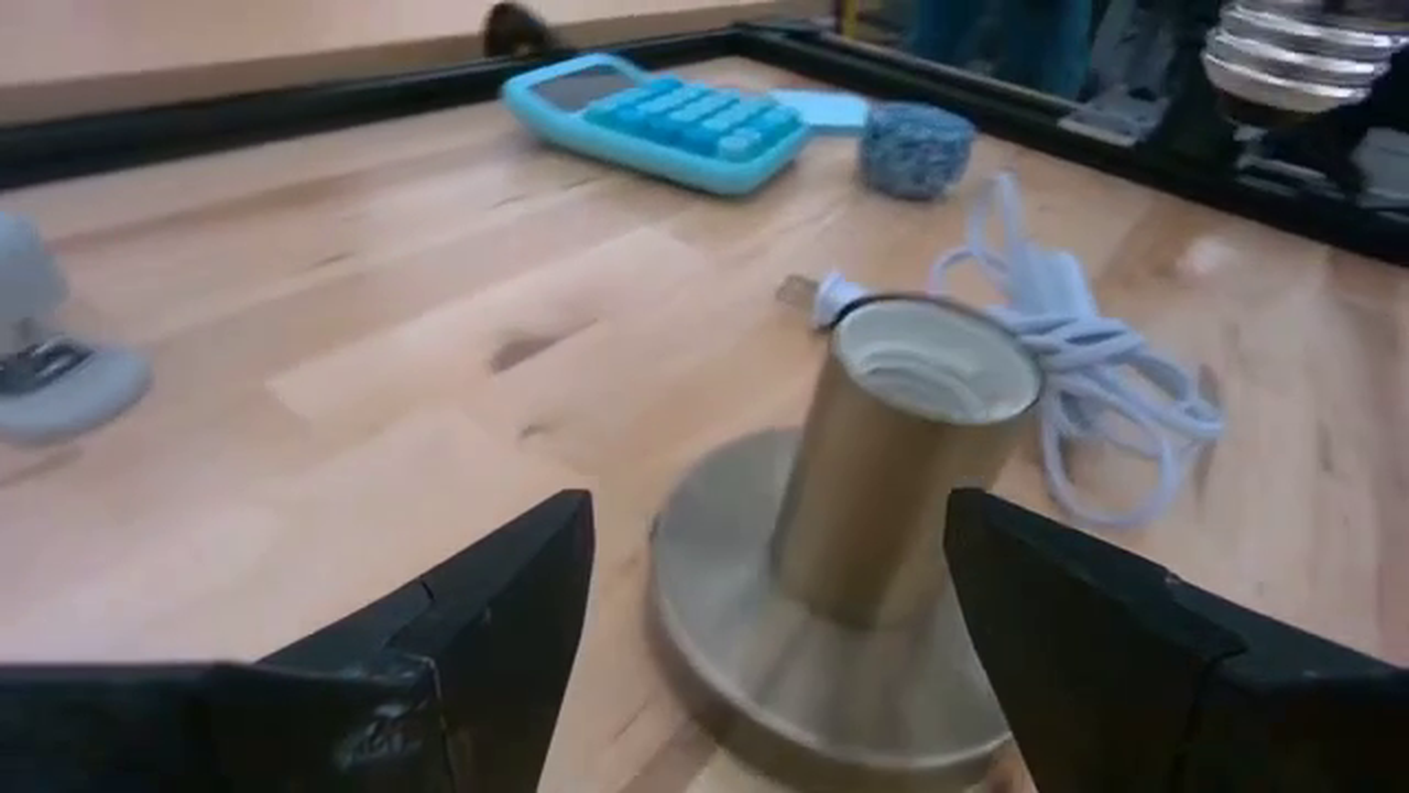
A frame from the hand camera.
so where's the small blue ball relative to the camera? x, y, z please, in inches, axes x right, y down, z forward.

4.3, -5.4, 15.1

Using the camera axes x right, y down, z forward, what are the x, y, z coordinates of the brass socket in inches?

1.4, 0.3, 5.1

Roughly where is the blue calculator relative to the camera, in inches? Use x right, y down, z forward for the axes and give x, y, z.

-1.3, -6.2, 15.2

